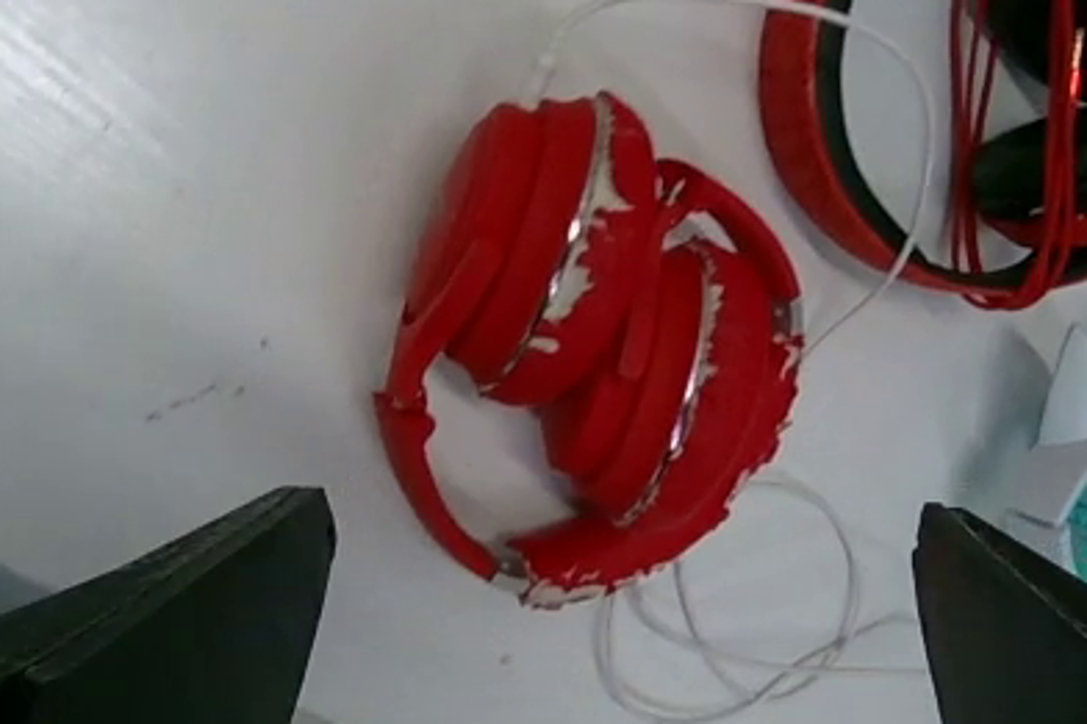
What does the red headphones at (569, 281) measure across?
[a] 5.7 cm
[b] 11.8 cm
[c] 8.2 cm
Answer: [b]
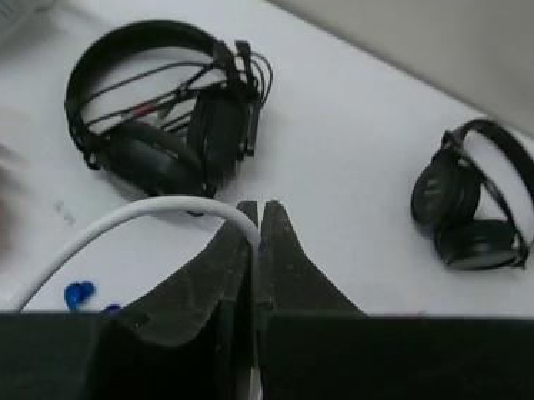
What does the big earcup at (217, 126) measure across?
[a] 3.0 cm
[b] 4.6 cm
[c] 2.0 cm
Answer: [b]
